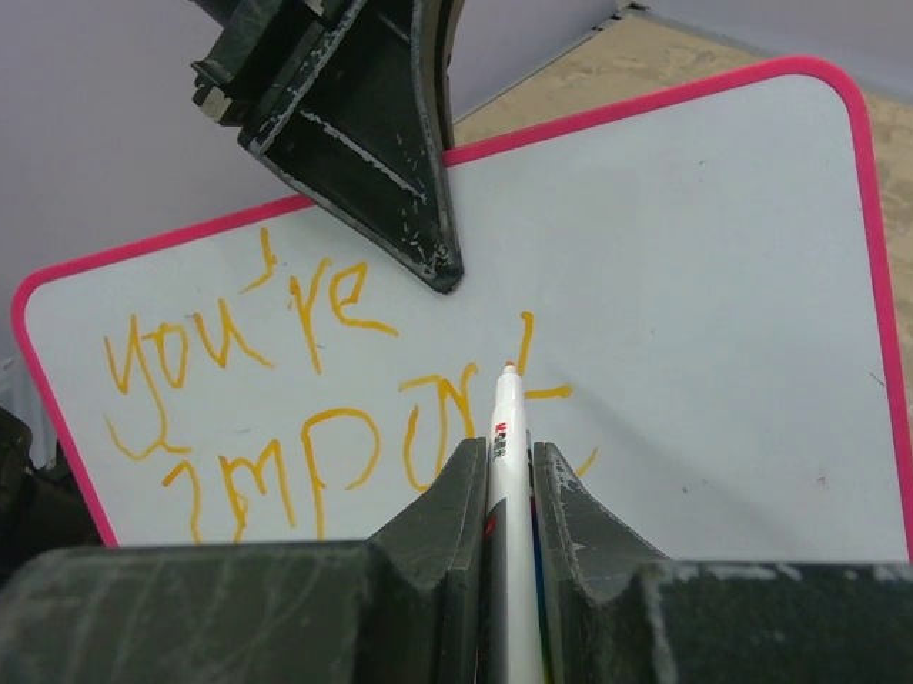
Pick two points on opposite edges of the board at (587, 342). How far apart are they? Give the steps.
Actual size ≈ 34.3 cm
Edge pixels: (51, 412), (891, 304)
Size in the image = √((891 - 51)² + (412 - 304)²) = 847 px
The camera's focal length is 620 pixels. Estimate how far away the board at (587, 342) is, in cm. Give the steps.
Depth = focal length × actual size / size in the image = 620 × 34.3 / 847 = 25.1 cm
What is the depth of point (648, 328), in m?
0.22
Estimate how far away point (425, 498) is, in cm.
10.3
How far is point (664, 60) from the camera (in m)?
0.66
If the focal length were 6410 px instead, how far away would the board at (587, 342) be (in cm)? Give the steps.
Depth = focal length × actual size / size in the image = 6410 × 34.3 / 847 = 259.6 cm
